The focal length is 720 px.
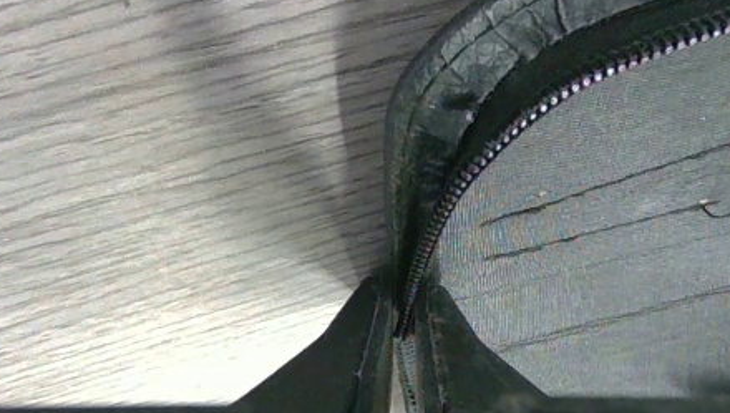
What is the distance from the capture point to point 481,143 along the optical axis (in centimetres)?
11.2

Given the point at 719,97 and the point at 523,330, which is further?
the point at 523,330

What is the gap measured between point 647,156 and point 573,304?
44 mm

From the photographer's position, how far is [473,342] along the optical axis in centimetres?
10.3

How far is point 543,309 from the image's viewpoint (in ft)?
0.529

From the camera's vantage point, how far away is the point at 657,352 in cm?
18.3

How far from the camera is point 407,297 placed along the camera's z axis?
0.137m

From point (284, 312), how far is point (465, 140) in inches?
2.26

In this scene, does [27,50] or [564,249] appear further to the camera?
[564,249]

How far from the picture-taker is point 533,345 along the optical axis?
172 millimetres

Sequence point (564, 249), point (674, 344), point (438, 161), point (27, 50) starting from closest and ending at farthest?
point (27, 50)
point (438, 161)
point (564, 249)
point (674, 344)

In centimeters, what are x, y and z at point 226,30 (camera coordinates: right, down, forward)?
(-1.9, -2.4, 10.0)

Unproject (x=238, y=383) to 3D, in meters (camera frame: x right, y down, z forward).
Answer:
(-0.029, 0.041, 0.166)

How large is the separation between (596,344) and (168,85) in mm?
124

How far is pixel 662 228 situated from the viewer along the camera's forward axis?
0.149 m

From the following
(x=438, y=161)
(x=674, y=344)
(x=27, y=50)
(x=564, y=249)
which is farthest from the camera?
(x=674, y=344)

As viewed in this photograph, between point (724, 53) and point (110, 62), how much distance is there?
9.8 cm

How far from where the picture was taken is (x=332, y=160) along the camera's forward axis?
122 mm

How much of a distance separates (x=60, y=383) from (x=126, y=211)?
52mm

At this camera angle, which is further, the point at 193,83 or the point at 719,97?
the point at 719,97

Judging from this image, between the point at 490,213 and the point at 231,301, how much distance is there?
54mm

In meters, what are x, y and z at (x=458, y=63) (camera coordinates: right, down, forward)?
(0.014, -0.022, 0.108)

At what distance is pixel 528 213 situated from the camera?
13.6cm
